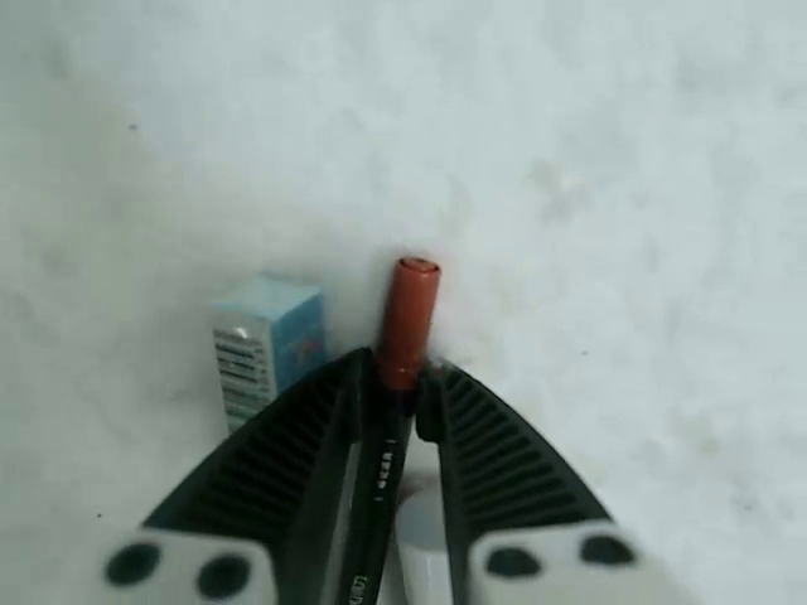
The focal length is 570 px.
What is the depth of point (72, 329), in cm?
14.8
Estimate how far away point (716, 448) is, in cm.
15.0
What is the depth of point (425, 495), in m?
0.15
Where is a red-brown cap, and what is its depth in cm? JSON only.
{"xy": [410, 309], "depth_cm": 13.4}
